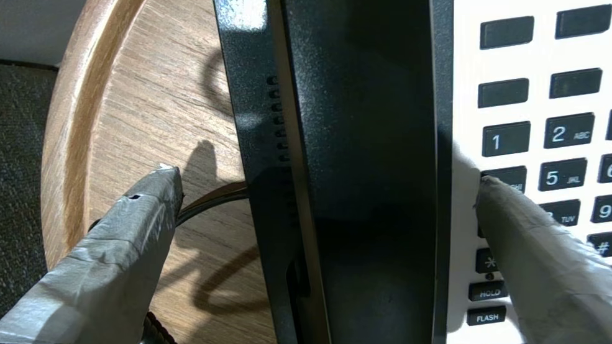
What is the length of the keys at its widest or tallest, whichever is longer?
Approx. 1.5cm.
